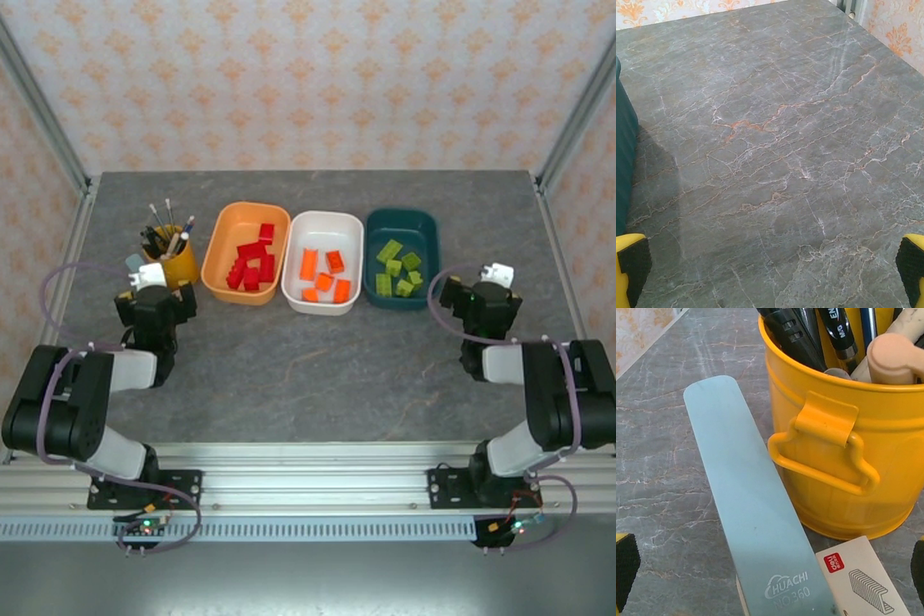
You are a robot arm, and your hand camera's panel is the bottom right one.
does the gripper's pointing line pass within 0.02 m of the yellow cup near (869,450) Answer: No
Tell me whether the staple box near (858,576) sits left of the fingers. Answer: No
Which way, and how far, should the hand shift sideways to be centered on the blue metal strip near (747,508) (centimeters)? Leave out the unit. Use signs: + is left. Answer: 1.2
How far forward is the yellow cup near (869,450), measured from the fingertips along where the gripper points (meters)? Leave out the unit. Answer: 0.020
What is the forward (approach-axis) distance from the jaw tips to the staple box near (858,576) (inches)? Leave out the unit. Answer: 1.1
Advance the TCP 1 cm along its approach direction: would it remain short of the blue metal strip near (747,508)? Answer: Yes
